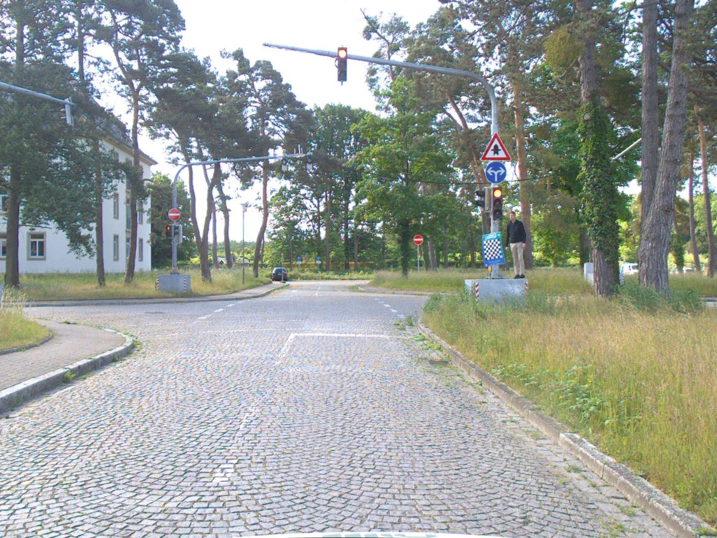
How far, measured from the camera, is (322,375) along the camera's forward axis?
33.2ft

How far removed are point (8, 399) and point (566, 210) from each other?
38611mm

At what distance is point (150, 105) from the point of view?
123 feet

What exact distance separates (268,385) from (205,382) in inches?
37.9

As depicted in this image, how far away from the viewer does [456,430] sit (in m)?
7.11

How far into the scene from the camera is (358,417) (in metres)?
7.50

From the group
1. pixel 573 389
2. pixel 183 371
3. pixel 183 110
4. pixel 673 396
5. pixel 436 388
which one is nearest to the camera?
pixel 673 396

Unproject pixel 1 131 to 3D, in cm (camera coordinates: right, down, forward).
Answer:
(-1592, -584, 3183)

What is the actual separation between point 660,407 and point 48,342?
39.9 feet

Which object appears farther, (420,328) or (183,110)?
(183,110)

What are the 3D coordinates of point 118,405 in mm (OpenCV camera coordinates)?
(-2751, 1494, 8231)

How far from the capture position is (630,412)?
663 centimetres

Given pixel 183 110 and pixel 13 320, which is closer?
pixel 13 320

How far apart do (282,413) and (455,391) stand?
9.54 feet

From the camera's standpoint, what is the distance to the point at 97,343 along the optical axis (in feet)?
47.6

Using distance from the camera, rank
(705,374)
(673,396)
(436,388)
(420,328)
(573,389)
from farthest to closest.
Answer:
(420,328), (436,388), (573,389), (673,396), (705,374)

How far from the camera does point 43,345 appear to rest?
13821 millimetres

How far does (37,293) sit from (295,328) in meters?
20.0

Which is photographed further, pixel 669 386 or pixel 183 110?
pixel 183 110

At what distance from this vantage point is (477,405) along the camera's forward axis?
8.62 meters

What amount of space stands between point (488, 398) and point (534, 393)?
2.62ft

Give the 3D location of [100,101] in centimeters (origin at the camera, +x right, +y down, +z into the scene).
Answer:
(-1235, -763, 3435)

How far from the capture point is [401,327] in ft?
61.0
